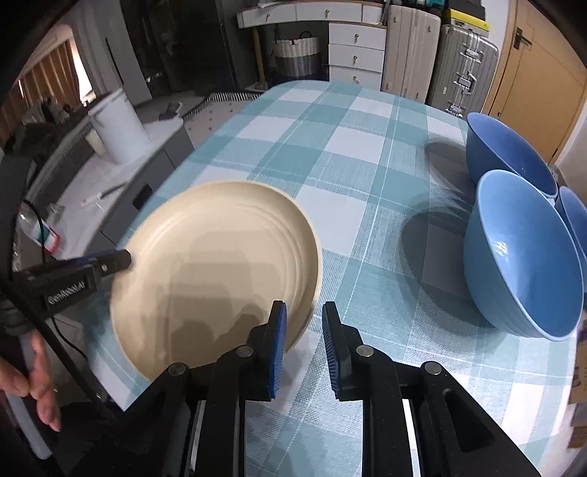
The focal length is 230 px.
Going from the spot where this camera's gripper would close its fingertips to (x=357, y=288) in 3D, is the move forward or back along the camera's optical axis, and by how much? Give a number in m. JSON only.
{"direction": "forward", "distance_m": 0.060}

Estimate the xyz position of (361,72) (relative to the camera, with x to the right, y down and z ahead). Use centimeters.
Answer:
(35.7, -111.4, 101.0)

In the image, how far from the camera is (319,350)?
0.549ft

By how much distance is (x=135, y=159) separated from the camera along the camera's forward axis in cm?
47.5

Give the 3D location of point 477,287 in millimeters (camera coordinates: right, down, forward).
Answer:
(138, 26, 138)

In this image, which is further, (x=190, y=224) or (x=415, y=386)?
(x=190, y=224)

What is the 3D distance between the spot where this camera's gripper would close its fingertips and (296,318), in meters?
0.021

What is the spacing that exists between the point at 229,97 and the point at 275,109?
1462 millimetres

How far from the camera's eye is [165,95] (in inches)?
63.08

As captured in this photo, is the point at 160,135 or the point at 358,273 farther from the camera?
the point at 160,135

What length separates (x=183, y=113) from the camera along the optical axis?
1.325 m

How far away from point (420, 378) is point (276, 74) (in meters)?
1.827

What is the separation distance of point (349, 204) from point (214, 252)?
0.472ft

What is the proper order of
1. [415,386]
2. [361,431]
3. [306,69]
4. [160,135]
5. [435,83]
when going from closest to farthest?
[415,386], [361,431], [160,135], [435,83], [306,69]

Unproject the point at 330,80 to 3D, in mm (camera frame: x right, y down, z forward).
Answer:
(174, -1136, 1139)

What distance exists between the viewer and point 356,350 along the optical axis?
0.247 ft

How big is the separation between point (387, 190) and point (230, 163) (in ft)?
0.675

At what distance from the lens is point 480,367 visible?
0.143 m

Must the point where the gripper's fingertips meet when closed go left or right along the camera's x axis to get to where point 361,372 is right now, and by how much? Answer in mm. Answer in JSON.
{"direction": "right", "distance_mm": 19}

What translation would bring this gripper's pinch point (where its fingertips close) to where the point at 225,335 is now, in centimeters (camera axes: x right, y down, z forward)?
(-6.1, 2.6, 2.8)

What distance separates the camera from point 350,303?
0.602 feet

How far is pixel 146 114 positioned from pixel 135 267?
2.360 meters

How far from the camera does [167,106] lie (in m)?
1.312

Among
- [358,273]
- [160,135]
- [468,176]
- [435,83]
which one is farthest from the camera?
[435,83]

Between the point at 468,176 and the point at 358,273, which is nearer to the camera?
the point at 358,273

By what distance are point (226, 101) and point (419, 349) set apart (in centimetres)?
181.1

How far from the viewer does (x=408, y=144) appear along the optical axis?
0.934ft
